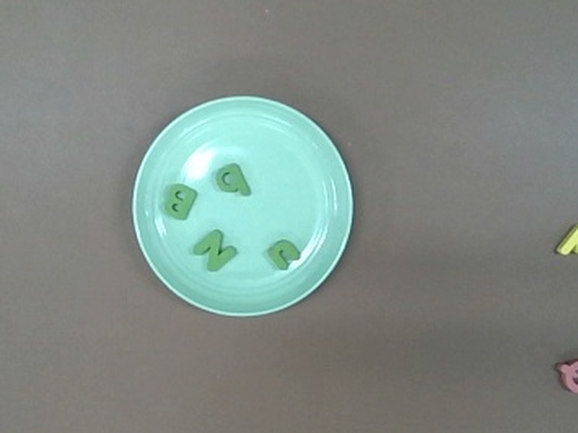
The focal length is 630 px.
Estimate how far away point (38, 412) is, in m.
0.629
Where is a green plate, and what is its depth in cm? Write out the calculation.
Pixel: (243, 202)
Edge pixels: (165, 284), (320, 128)
Size in pixels = √((320 − 165)² + (284 − 128)²) = 220 px
Physical size ≈ 20.0 cm
Depth = focal length × physical size / size in pixels = 630 × 20.0 / 220 = 57.3 cm
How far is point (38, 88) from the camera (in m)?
0.588
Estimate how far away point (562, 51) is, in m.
0.575
